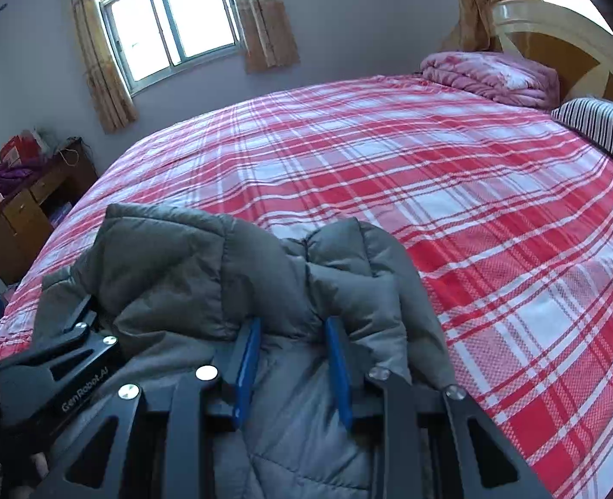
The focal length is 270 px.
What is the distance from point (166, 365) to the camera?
0.09m

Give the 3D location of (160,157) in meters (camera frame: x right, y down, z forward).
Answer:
(-0.398, -0.259, 0.622)

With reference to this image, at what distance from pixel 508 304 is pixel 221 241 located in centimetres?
20.5

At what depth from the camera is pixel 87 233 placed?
38.7 cm

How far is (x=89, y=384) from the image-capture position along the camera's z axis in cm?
7.0

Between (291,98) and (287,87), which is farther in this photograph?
(287,87)

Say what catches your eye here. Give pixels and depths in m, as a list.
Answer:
- grey puffer jacket (228, 272): 0.113 m

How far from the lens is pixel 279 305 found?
11.3cm

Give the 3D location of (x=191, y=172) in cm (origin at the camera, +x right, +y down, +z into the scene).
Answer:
(-21.6, -14.8, 45.6)

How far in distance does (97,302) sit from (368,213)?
9.82 inches

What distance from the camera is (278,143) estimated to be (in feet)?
1.56

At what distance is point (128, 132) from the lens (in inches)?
64.48

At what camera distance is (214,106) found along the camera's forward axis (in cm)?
172.4

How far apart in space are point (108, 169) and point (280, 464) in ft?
3.61

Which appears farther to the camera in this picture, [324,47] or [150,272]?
[324,47]

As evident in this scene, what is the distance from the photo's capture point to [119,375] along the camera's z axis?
0.262ft

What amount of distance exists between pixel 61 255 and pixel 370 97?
887mm
